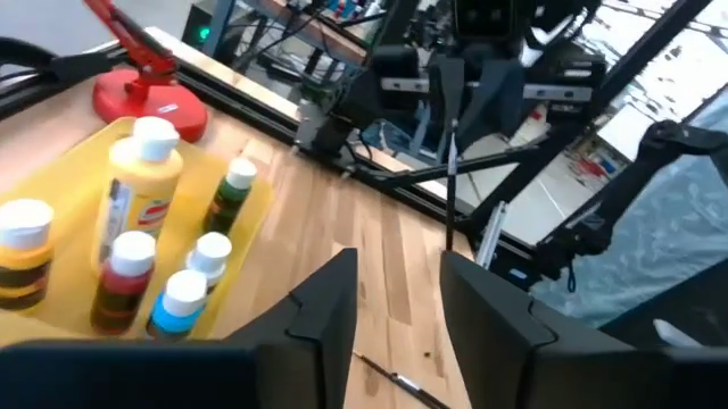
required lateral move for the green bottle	left
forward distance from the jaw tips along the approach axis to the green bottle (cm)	29
